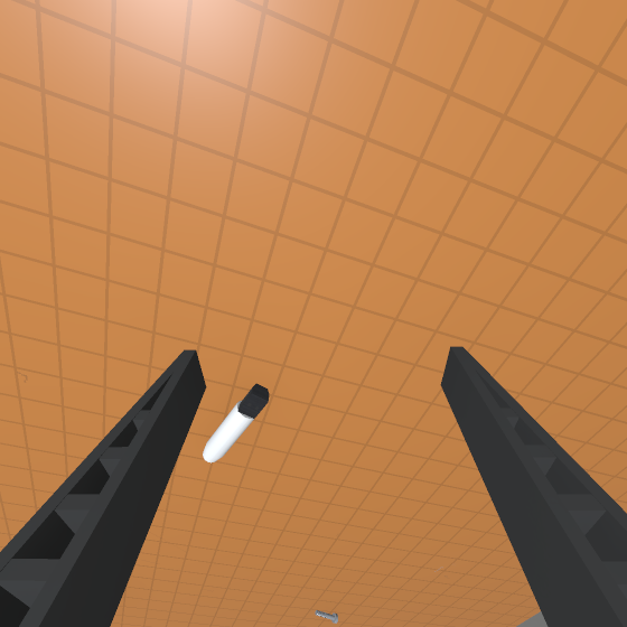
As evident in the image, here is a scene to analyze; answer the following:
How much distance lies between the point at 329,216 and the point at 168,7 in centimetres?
6.5

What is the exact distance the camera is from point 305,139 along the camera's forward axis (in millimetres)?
91

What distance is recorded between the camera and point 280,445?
0.154 meters

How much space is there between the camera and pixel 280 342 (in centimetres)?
12.5

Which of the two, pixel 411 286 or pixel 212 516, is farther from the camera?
pixel 212 516

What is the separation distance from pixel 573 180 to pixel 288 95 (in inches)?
3.55

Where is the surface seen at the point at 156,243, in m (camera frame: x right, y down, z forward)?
(-0.053, -0.023, 0.105)

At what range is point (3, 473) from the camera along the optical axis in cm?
16.2

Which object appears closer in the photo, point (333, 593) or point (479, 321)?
point (479, 321)

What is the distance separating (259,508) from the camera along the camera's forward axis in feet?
0.592

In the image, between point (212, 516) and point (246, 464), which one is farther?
point (212, 516)

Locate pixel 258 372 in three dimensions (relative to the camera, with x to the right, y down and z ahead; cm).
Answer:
(-2.3, 2.5, 13.2)

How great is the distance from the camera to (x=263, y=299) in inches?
4.55

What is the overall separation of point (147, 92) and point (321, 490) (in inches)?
7.37

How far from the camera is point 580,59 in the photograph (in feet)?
0.272

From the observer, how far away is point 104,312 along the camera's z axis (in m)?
0.117

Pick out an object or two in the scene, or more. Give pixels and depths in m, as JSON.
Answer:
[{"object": "bolt", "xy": [328, 615], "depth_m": 0.247}, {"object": "plug", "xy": [236, 423], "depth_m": 0.133}]
